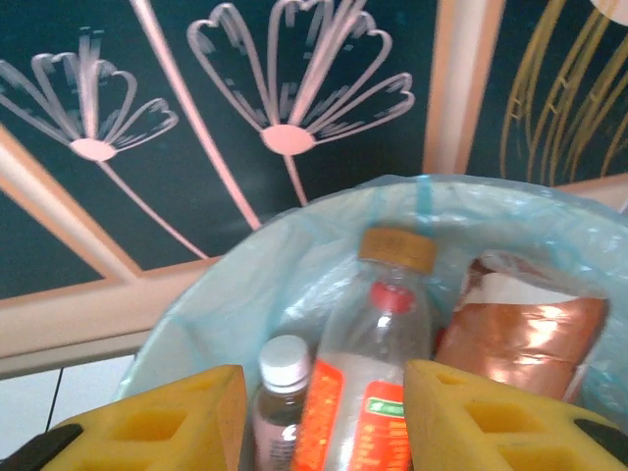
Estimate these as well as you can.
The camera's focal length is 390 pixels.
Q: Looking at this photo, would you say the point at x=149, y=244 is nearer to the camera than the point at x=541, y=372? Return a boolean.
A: False
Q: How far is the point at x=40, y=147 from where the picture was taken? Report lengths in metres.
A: 0.287
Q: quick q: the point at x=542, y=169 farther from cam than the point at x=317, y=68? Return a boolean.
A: True
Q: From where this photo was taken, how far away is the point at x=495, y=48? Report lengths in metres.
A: 0.274
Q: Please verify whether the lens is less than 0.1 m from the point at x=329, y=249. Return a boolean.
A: False
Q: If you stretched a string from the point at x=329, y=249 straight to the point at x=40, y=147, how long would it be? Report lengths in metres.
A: 0.239
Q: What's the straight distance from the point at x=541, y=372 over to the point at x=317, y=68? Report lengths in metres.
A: 0.226
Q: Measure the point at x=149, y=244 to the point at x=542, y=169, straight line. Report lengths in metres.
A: 0.403
